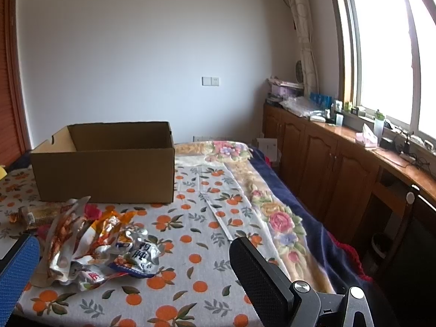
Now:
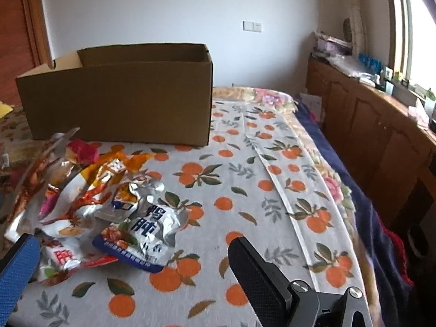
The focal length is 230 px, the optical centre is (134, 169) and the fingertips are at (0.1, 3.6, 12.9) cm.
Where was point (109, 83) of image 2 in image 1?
[104, 163]
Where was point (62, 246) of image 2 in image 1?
[90, 270]
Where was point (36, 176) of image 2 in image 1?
[64, 229]
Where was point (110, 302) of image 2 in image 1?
[126, 298]
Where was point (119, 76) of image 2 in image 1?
[111, 159]
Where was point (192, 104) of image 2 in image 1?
[161, 176]
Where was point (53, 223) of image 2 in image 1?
[81, 257]
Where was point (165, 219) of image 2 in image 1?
[151, 249]
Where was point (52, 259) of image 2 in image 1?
[87, 278]
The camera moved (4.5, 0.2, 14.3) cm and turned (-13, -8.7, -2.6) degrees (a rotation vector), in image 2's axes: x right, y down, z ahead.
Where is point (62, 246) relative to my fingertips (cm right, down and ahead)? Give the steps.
Match in image 1: (90, 270)
Lens distortion: large, but it mostly cancels out here
With the camera's turn undone = (90, 270) rotated by (13, 8.7, 2.6) degrees = (124, 210)
Shift in x = 124 − 62 = 62 px
Pixels from centre = 124 − 134 = -10 px
Depth = (focal length × move right − pixels from centre × move ahead) ÷ shift = (230 × 4.5 − (-10) × 14.3) ÷ 62 = (1035 − (-143)) ÷ 62 = 1178 ÷ 62 = 19.0 cm
Right of the camera ≈ -6.4 cm
Down from the camera ≈ 6.8 cm
From the fingertips = (right, down, depth) − fingertips = (-6.4, 6.8, 19.0) − (0.1, 3.6, 12.9) = (-6.5, 3.2, 6.1) cm
Between the fingers? no
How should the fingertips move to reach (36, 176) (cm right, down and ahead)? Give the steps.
Match in image 1: (64, 229)
Lens distortion: small
With the camera's turn undone = (64, 229) rotated by (13, 8.7, 2.6) degrees = (101, 172)
Shift in x = 101 − 36 = 65 px
Pixels from centre = 101 − 134 = -33 px
Depth = (focal length × move right − pixels from centre × move ahead) ÷ shift = (230 × 4.5 − (-33) × 14.3) ÷ 65 = (1035 − (-471.9)) ÷ 65 = 1506.9 ÷ 65 = 23.2 cm
Right of the camera ≈ -10.6 cm
Down from the camera ≈ 0.7 cm
From the fingertips = (right, down, depth) − fingertips = (-10.6, 0.7, 23.2) − (0.1, 3.6, 12.9) = (-10.7, -2.9, 10.3) cm
Between the fingers? no
